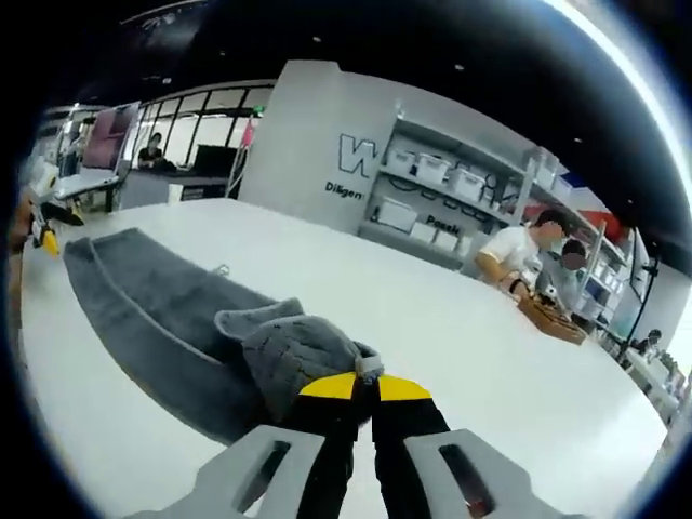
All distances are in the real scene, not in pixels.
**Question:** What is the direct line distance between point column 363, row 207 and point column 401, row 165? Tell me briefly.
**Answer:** Straight line: 0.74 m.

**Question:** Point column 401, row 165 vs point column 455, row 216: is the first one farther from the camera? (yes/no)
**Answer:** No.

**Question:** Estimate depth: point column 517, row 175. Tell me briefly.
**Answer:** 1.94 m from the camera.

